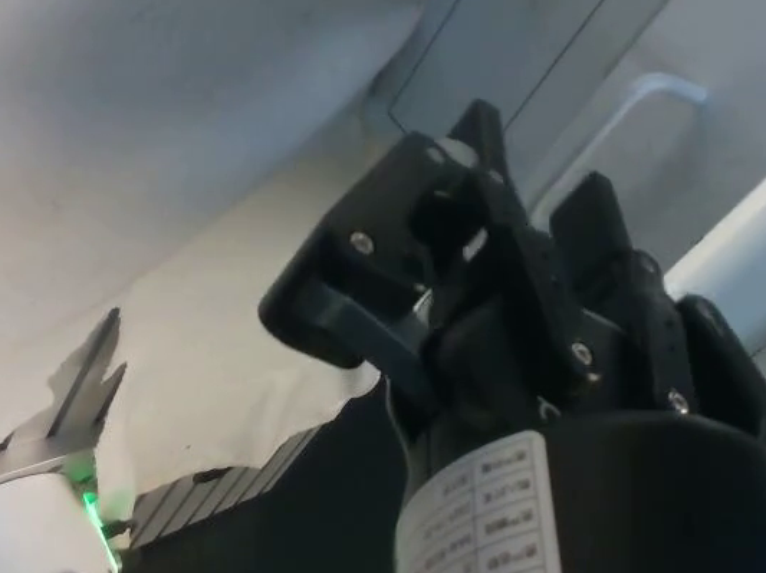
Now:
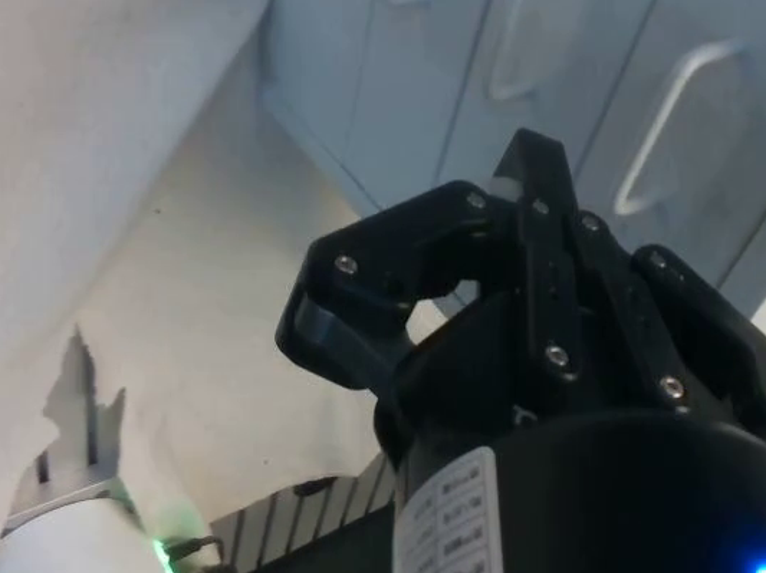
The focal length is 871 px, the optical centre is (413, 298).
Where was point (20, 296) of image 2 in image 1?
[94, 263]
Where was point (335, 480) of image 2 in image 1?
[229, 471]
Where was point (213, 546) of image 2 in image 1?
[131, 527]
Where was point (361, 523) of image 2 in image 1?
[230, 513]
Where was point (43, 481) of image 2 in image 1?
[1, 450]
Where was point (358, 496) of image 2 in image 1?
[237, 487]
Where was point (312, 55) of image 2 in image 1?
[452, 89]
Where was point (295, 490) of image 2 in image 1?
[194, 477]
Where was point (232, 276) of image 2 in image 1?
[257, 267]
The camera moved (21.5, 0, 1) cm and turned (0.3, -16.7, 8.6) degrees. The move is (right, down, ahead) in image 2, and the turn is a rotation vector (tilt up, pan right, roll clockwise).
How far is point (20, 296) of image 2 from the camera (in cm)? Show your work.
In image 1: (94, 263)
Lens distortion: small
Without the rotation = (94, 263) rotated by (-0.3, 16.7, -8.6) degrees = (359, 296)
Disparity in x = 359 - 20 = 339 px
Pixels from centre = 359 - 413 = -54 px
Depth = (focal length * move right - pixels from centre * move ahead) / disparity = (871 * 21.5 - (-54) * 1) / 339 = (18726.5 - (-54)) / 339 = 18780.5 / 339 = 55.4 cm
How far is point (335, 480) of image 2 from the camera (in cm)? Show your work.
In image 1: (229, 471)
Lens distortion: small
Without the rotation = (229, 471) rotated by (-0.3, 16.7, -8.6) degrees = (513, 480)
Disparity in x = 513 - 335 = 178 px
Pixels from centre = 513 - 413 = 100 px
Depth = (focal length * move right - pixels from centre * move ahead) / disparity = (871 * 21.5 - 100 * 1) / 178 = (18726.5 - 100) / 178 = 18626.5 / 178 = 104.6 cm
